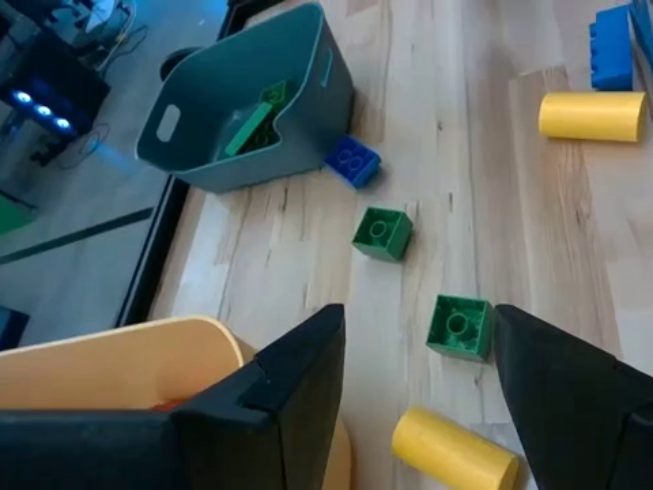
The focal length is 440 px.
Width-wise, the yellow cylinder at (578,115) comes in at 2.9cm.
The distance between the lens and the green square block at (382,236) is 31.7cm.
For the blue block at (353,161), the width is 3.2cm.
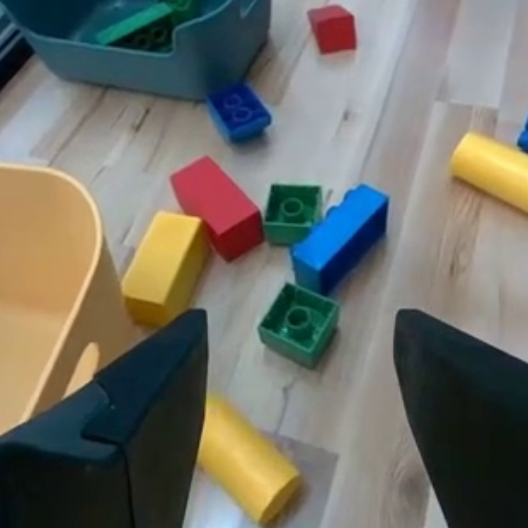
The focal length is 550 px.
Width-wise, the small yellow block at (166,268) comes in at 3.9cm.
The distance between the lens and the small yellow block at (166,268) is 31.3cm.
